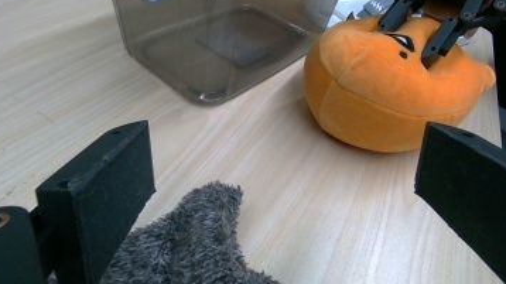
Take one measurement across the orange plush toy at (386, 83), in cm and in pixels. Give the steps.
Actual size ≈ 11.8 cm
Endpoints: (339, 138), (439, 23)
Apparent size = √((439 − 339)² + (138 − 23)²) = 152 px
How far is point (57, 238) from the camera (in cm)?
6.1
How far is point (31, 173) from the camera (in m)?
0.193
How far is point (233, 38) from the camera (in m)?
0.223
